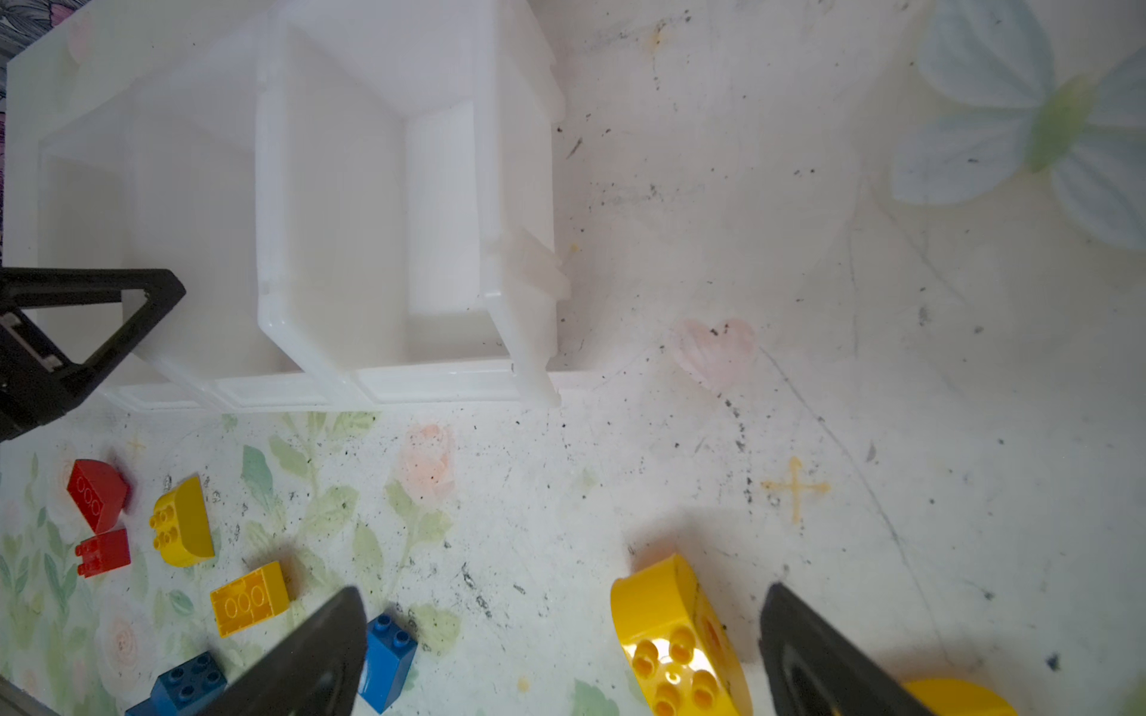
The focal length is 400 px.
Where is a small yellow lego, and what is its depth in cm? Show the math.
Pixel: (252, 600)
Endpoints: (240, 578), (259, 622)
Span in the image = sqrt((259 - 240)^2 + (622 - 578)^2) = 48 px
Physical span: about 3.2 cm
Depth = focal length * physical span / span in the image = 400 * 3.2 / 48 = 26.7 cm
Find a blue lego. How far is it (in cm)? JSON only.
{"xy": [391, 647], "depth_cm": 24.0}
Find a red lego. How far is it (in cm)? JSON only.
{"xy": [97, 488], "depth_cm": 35.3}
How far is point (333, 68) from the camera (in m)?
0.20
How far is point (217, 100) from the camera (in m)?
0.23
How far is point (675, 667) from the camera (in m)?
0.15
